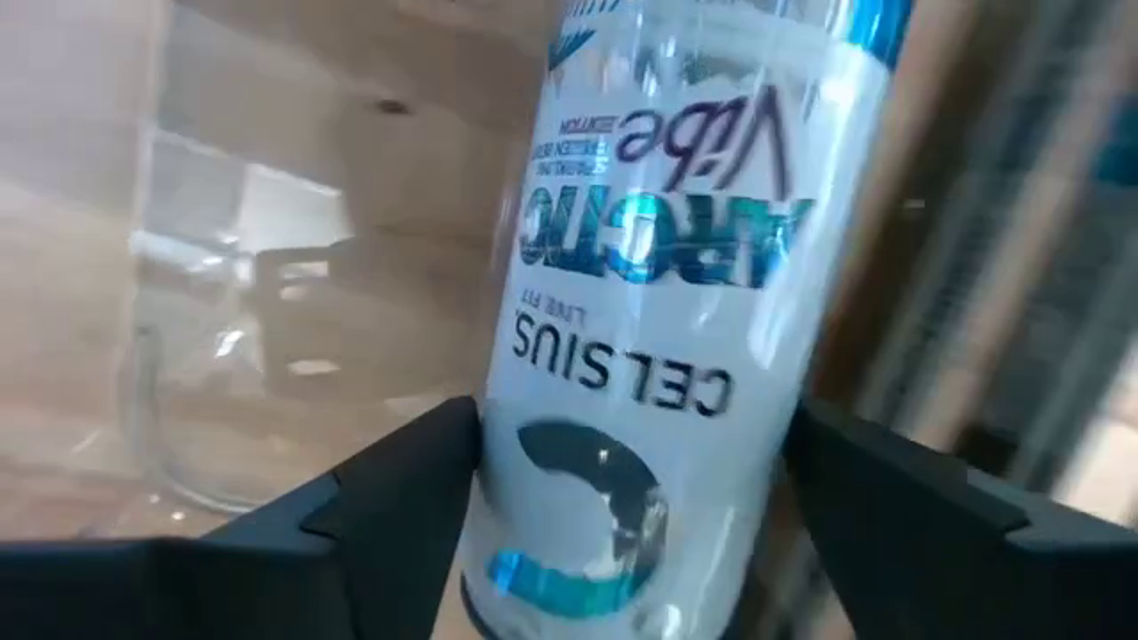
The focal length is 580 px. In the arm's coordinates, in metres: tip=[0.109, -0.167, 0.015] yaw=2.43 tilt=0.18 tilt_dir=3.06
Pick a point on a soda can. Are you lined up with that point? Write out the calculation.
Soda can: at (658, 356)
Where the gripper would land: (634, 417)
Offset right in the picture ≈ -0.004 m
Offset up in the picture ≈ 0.020 m
Picture right, in the arm's axes = (cos(yaw), sin(yaw)) = (cos(2.43), sin(2.43)) = (-0.757, 0.653)
Picture up, in the arm's axes = (-sin(yaw), cos(yaw)) = (-0.653, -0.757)
Move = offset right × picture right + offset up × picture up = -0.004 × (-0.757, 0.653) + 0.020 × (-0.653, -0.757) = (-0.010, -0.018) m
Target = tip + move = (0.109, -0.167) + (-0.010, -0.018) = (0.099, -0.185) m
Distance to move = √((-0.010)² + (-0.018)²) = 0.021 m
Lined up (within 0.02 m)? 0.021 ≥ 0.02, so no
